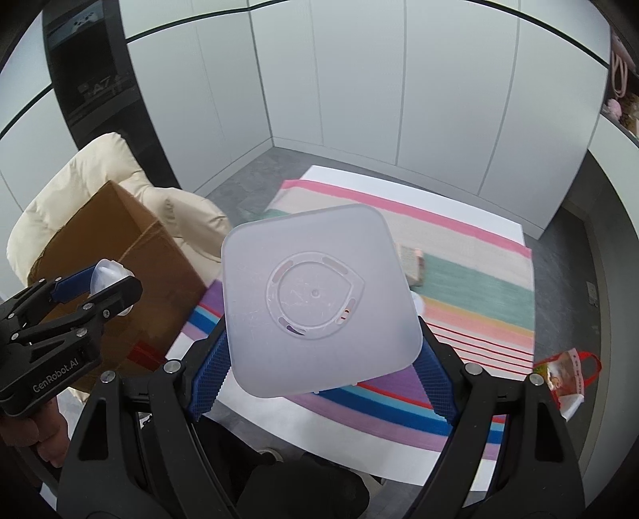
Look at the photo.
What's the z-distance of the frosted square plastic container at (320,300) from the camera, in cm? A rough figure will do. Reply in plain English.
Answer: From the viewpoint of this photo, the frosted square plastic container at (320,300) is 10 cm away.
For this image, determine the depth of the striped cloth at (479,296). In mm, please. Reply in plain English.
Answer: The striped cloth at (479,296) sits 343 mm from the camera.
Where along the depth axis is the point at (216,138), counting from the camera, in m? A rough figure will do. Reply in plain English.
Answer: The point at (216,138) appears at a camera distance of 1.21 m.
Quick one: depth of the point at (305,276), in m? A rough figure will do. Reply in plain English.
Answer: From the lens, the point at (305,276) is about 0.10 m away.
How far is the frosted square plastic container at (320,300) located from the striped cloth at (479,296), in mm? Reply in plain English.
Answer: In the real scene, the frosted square plastic container at (320,300) and the striped cloth at (479,296) are separated by 366 mm, point to point.
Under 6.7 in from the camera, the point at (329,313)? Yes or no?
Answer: yes
